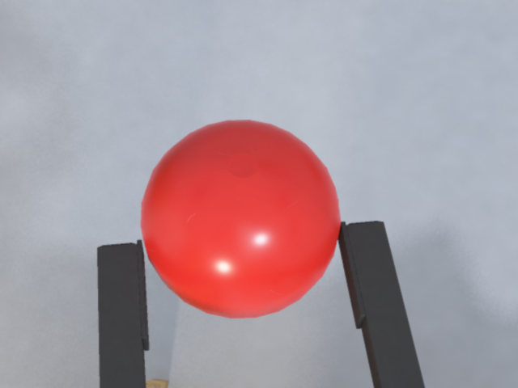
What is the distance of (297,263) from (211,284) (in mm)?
28

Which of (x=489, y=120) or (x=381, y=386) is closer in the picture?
(x=381, y=386)

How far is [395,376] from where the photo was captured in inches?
9.97

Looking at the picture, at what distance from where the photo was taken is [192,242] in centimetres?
25.3

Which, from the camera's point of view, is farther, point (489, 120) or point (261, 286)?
point (489, 120)

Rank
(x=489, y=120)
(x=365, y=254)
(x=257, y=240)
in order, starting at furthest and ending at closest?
(x=489, y=120), (x=365, y=254), (x=257, y=240)

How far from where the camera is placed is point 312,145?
3.784 feet

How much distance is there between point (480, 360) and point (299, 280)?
90.6 cm

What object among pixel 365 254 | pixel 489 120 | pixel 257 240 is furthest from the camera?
pixel 489 120

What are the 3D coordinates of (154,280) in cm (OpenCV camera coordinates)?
(-14.5, 12.0, 111.9)

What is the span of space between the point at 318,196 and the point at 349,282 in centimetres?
3.6

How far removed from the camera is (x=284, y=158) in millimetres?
262

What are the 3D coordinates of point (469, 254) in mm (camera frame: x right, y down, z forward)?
(294, 84, 1125)

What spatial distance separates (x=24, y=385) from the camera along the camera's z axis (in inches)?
43.04

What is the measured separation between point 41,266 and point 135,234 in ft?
0.45

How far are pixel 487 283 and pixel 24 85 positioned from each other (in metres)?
0.72

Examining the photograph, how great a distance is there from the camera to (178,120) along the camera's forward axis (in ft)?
3.81

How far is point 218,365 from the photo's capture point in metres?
1.10

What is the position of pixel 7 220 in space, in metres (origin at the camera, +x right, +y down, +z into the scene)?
(-0.355, 0.037, 1.134)

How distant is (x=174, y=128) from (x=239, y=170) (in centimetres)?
91.4

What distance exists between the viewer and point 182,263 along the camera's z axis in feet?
0.84

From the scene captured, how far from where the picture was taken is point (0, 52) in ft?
3.87
